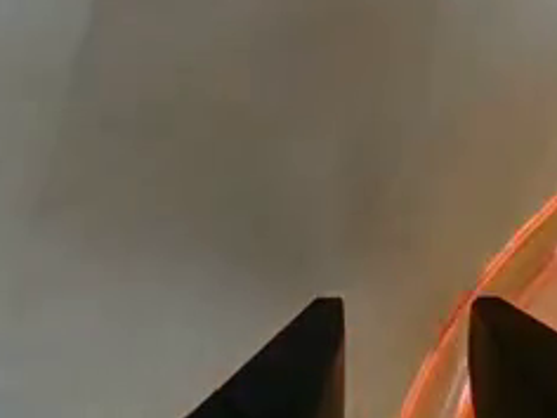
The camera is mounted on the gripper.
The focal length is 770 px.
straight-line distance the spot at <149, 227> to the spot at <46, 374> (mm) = 30
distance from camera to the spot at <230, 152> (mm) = 118
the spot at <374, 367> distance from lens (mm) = 138
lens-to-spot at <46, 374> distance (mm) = 125
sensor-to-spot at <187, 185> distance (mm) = 118
